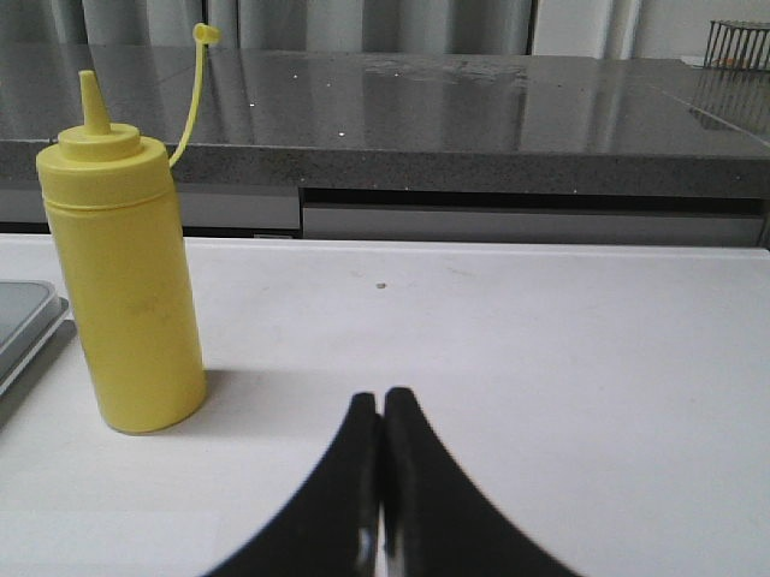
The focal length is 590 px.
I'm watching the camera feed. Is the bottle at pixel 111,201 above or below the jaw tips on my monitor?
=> above
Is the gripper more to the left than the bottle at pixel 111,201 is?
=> no
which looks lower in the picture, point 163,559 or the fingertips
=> point 163,559
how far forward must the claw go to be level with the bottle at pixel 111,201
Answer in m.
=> 0.180m
